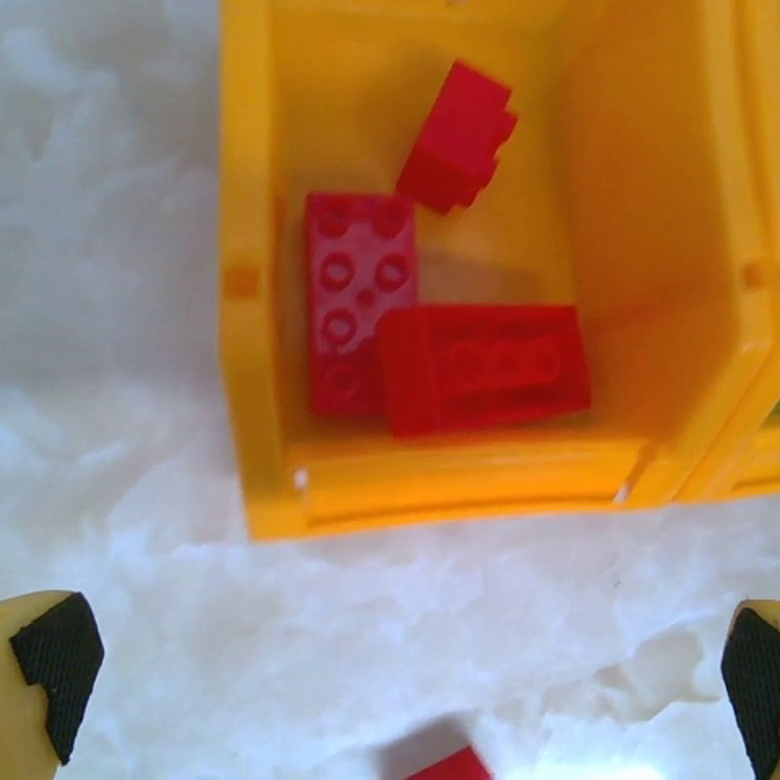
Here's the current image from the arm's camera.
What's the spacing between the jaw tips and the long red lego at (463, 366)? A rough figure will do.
Looks like 9 centimeters.

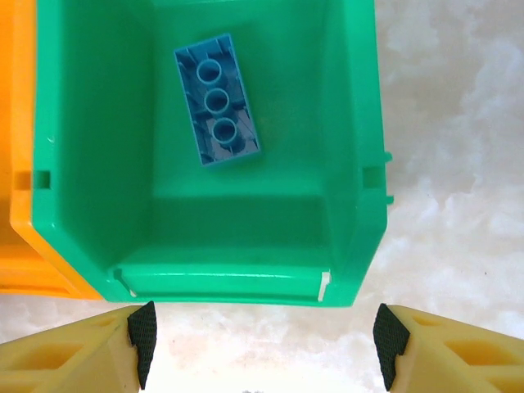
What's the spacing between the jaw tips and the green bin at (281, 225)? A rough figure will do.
Looks like 9 centimeters.

